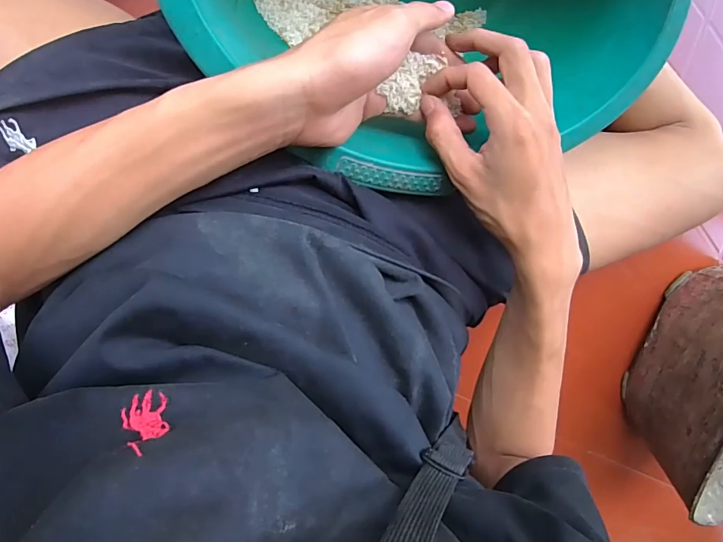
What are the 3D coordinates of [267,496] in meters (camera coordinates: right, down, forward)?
(-0.037, 0.092, 0.181)

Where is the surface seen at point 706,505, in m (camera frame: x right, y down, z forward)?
(0.541, 0.322, 0.534)

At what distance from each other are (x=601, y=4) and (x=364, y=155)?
24.2 centimetres

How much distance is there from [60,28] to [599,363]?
689mm

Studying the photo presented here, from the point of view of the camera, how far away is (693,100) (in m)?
0.39

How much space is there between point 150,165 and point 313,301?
113mm

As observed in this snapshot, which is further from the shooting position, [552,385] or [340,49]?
[552,385]

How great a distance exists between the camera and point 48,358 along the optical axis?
229mm

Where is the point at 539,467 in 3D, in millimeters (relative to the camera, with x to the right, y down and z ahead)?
(140, 144, 331)

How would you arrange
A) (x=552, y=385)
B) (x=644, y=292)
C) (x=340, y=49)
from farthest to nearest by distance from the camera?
(x=644, y=292), (x=552, y=385), (x=340, y=49)

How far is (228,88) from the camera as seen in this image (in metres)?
0.23

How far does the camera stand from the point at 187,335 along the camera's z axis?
236 millimetres

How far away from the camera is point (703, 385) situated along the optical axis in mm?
470

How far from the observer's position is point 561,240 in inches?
11.27

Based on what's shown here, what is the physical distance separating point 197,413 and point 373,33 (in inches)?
8.07

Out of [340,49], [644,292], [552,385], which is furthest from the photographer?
[644,292]

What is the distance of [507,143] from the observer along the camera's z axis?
26.6 centimetres

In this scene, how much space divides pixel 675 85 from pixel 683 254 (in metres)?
0.28

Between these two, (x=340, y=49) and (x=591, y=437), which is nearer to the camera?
(x=340, y=49)

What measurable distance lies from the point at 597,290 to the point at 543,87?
1.199ft

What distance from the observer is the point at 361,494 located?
229mm

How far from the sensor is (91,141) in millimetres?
222

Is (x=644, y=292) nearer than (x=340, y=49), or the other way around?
(x=340, y=49)
